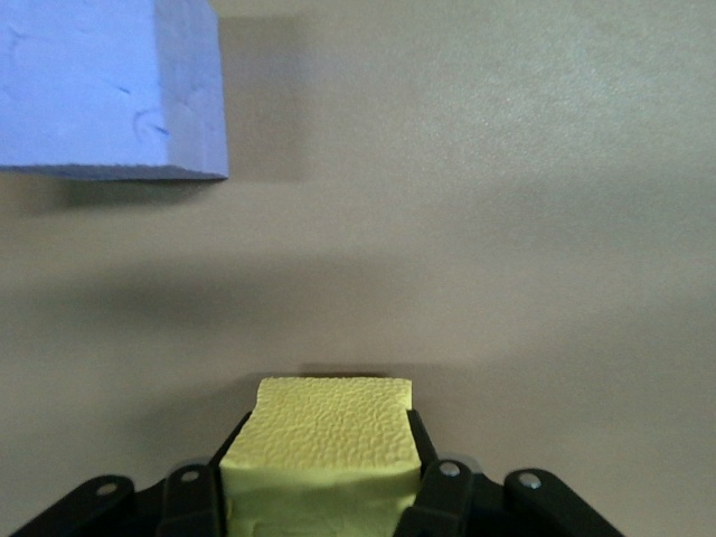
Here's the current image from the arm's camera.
<question>Which object has the greater depth, the spot at pixel (140, 102) or the spot at pixel (543, 291)?</question>
<answer>the spot at pixel (543, 291)</answer>
<question>Relative to the camera, is the spot at pixel (660, 213) nearer than the spot at pixel (77, 462)? Answer yes or no.</question>
<answer>yes</answer>
<question>Checking: how far is the spot at pixel (292, 104) from my camera right now, in mm?</question>
<answer>170 mm</answer>
<question>Which of these is closer to the viewer: the spot at pixel (424, 515) or the spot at pixel (622, 93)?</question>
<answer>the spot at pixel (424, 515)</answer>
